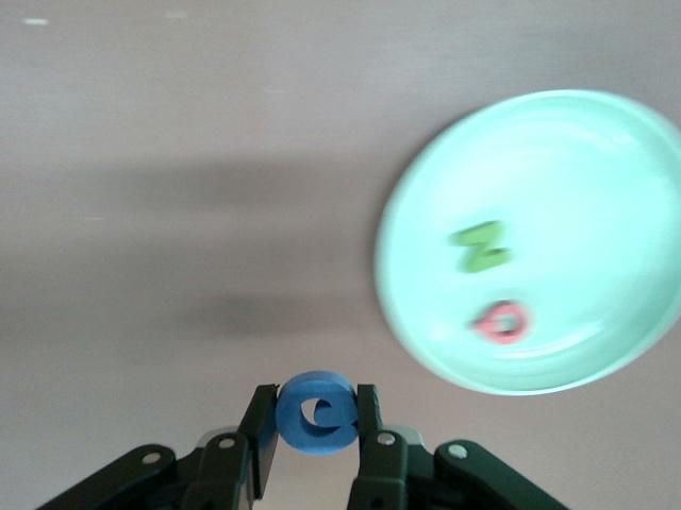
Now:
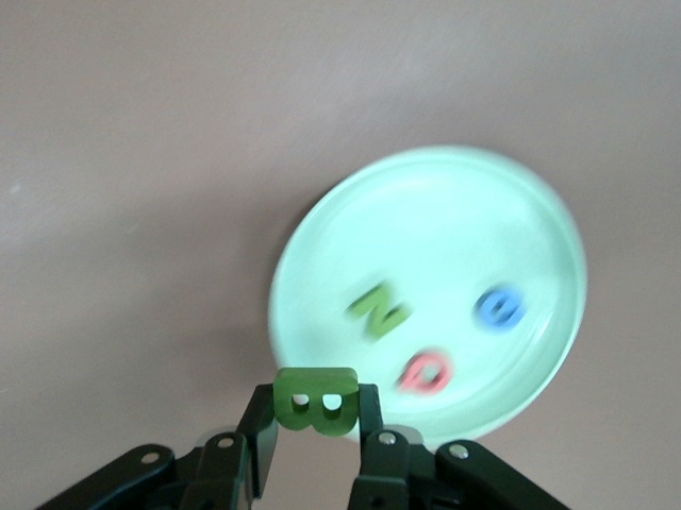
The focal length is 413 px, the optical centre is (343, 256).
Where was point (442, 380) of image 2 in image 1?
[518, 333]
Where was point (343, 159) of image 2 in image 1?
[499, 82]
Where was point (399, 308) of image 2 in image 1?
[502, 251]
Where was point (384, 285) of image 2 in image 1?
[496, 224]
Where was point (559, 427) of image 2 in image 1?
[608, 413]
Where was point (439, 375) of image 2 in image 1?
[517, 327]
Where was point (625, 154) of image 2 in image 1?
out of view
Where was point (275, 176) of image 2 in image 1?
[428, 80]
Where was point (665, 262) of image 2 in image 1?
out of view
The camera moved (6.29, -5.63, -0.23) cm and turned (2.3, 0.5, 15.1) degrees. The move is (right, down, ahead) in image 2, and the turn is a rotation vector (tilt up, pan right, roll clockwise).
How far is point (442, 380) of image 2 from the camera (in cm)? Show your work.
Same point in image 1: (518, 333)
Lens distortion: small
With the camera's turn undone = (518, 333) rotated by (-2.3, -0.5, -15.1) degrees = (531, 302)
Shift in x = 531 - 442 = 89 px
Pixels from centre = 531 - 343 = 188 px
Depth = (focal length * move right - pixels from centre * move ahead) / shift = (413 * 6.29 - 188 * (-0.23)) / 89 = (2597.77 - (-43.24)) / 89 = 2641.01 / 89 = 29.7 cm
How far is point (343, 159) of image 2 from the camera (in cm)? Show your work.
Same point in image 1: (499, 82)
Lens distortion: small
With the camera's turn undone = (499, 82) rotated by (-2.3, -0.5, -15.1) degrees = (445, 68)
Shift in x = 445 - 343 = 102 px
Pixels from centre = 445 - 343 = 102 px
Depth = (focal length * move right - pixels from centre * move ahead) / shift = (413 * 6.29 - 102 * (-0.23)) / 102 = (2597.77 - (-23.46)) / 102 = 2621.23 / 102 = 25.7 cm
